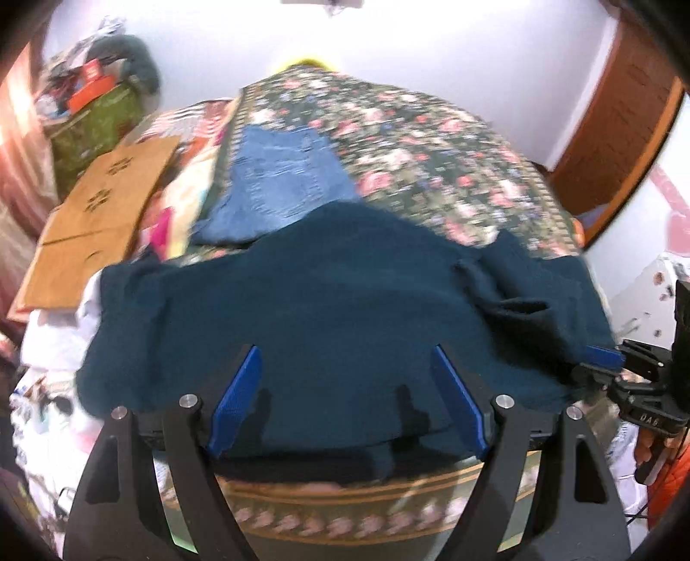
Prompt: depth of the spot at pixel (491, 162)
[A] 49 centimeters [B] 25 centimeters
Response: A

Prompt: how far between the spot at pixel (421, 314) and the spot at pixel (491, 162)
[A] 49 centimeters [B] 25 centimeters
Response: A

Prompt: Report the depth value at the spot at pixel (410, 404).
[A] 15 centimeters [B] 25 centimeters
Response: A

